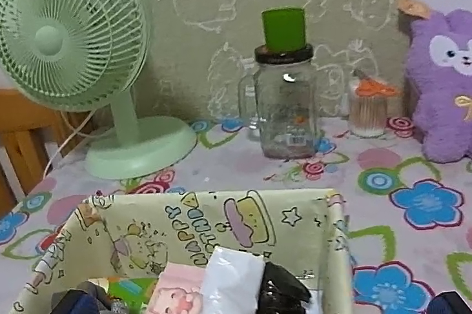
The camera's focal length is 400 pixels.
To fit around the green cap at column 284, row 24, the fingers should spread 47 millimeters.
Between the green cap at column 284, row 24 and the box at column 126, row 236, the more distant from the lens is the green cap.
